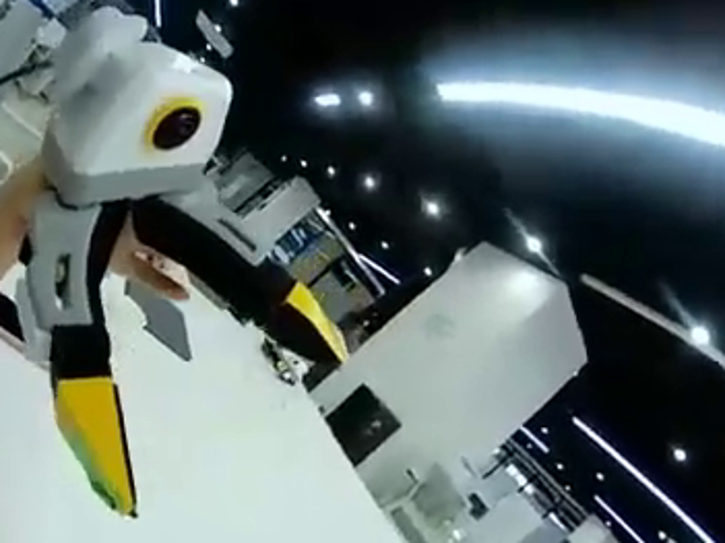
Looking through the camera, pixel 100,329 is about 16.1 cm away.
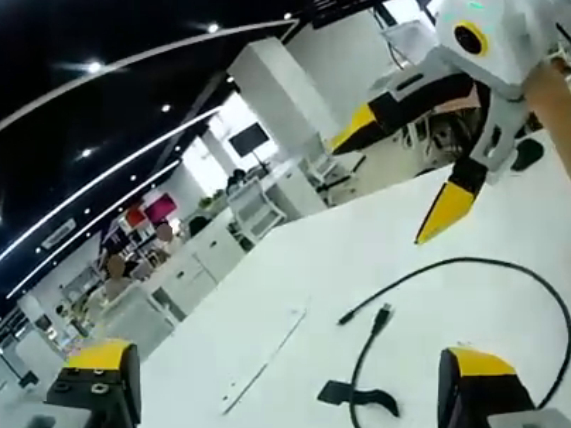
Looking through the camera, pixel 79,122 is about 300.6 cm away.
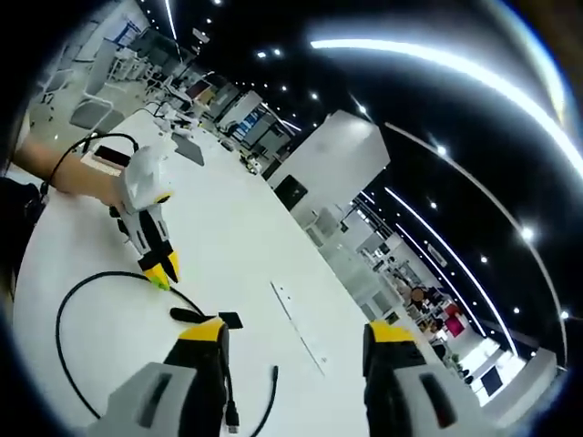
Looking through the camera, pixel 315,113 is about 412.4 cm away.
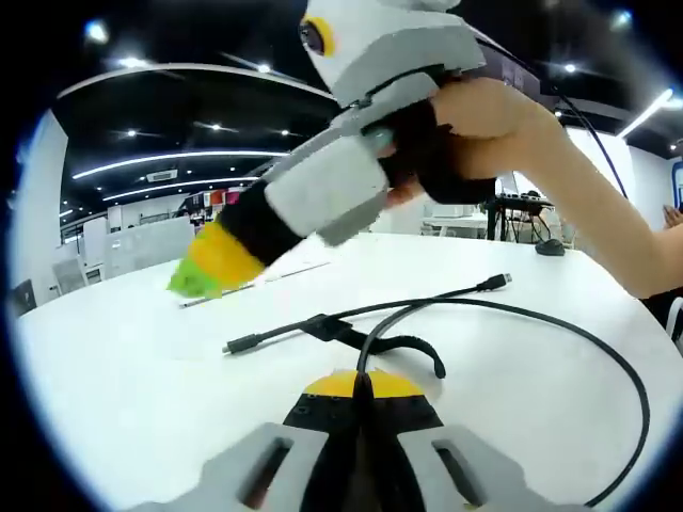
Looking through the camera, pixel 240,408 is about 10.1 cm away.
